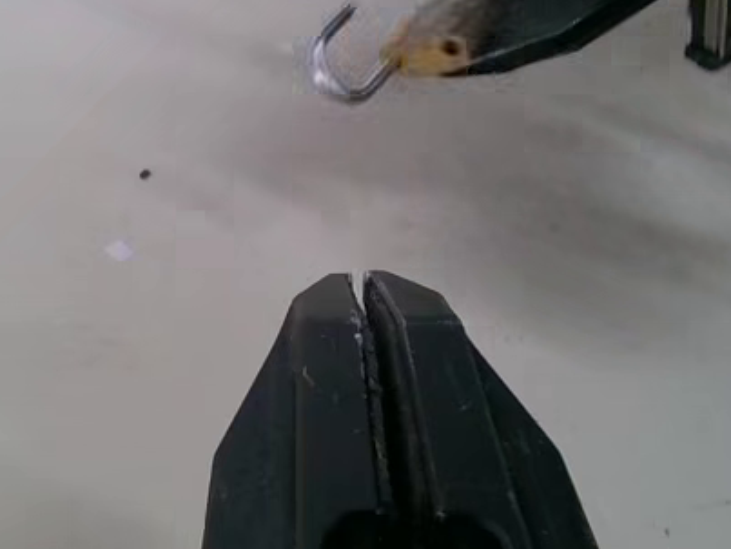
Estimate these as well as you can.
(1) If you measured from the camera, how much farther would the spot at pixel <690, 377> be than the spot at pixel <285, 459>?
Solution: approximately 10.9 cm
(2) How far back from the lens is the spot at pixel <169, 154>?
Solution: approximately 18.0 cm
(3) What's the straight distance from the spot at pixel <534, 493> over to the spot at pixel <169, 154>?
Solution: approximately 14.1 cm
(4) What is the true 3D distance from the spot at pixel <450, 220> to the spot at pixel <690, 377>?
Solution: approximately 6.6 cm
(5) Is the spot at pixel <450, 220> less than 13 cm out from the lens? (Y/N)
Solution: N
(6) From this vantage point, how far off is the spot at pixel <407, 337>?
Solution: approximately 7.4 cm
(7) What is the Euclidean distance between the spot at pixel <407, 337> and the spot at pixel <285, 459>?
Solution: approximately 1.9 cm
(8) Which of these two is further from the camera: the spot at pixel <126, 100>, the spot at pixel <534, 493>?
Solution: the spot at pixel <126, 100>
